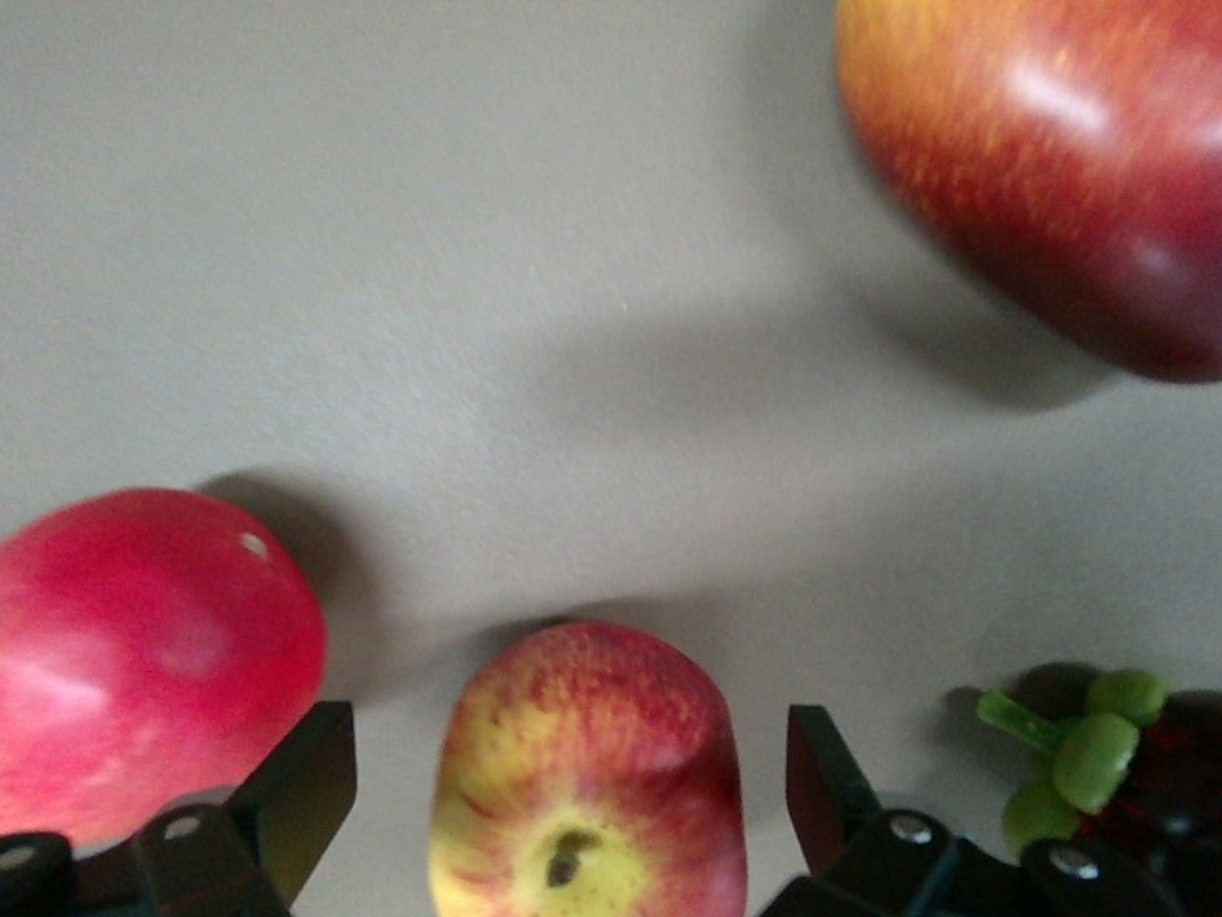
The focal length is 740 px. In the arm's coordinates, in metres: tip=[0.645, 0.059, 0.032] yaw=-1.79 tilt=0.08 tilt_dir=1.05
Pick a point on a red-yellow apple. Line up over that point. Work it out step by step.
Red-yellow apple: at (587, 801)
Spot straight below the gripper: (570, 746)
Offset right in the image ≈ 0.008 m
Offset up in the image ≈ 0.003 m
Image right, in the arm's axes = (cos(yaw), sin(yaw)) = (cos(-1.79), sin(-1.79)) = (-0.217, -0.976)
Image up, in the arm's axes = (-sin(yaw), cos(yaw)) = (0.976, -0.217)
Move = offset right × image right + offset up × image up = 0.008 × (-0.217, -0.976) + 0.003 × (0.976, -0.217) = (0.001, -0.008) m
New position = tip + move = (0.645, 0.059) + (0.001, -0.008) = (0.646, 0.051) m
Length of the move = √(0.001² + (-0.008)²) = 0.008 m
Lined up to begin with (within 0.02 m)? 0.008 < 0.02, so yes
